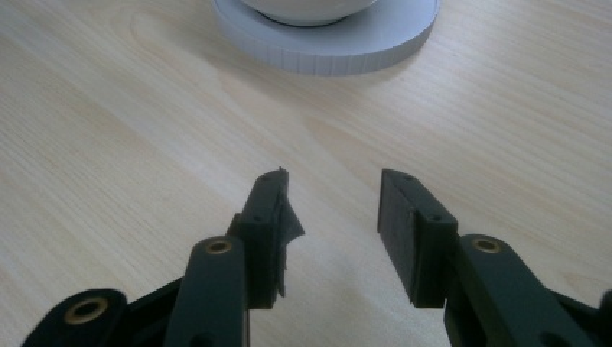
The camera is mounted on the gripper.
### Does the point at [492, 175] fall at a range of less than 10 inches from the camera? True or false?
true

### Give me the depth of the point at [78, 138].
About 169 millimeters from the camera.

